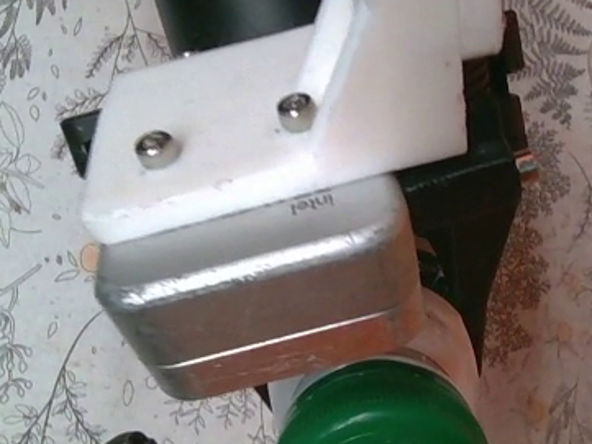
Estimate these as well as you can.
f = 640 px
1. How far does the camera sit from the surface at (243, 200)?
8.4 cm
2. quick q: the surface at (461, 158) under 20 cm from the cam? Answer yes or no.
yes
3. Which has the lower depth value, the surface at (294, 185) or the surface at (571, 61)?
the surface at (294, 185)
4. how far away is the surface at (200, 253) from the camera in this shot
8.1 cm
